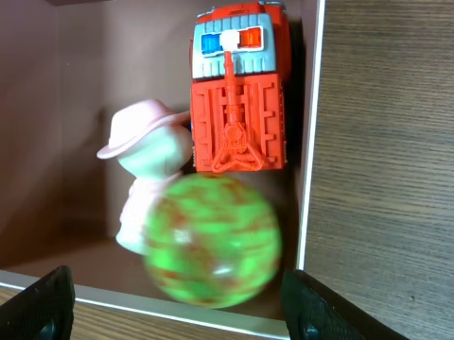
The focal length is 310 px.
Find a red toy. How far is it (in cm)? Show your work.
Pixel: (241, 43)
Edges: (191, 86), (282, 86)
Apparent size = 282 − 191 = 91 px
Physical size ≈ 4.5 cm
Distance = focal length × physical size / apparent size = 310 × 4.5 / 91 = 15.3 cm
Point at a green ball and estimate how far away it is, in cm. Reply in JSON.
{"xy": [212, 255], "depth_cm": 14.3}
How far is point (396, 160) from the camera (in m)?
0.197
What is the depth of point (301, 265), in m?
0.132
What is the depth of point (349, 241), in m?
0.211
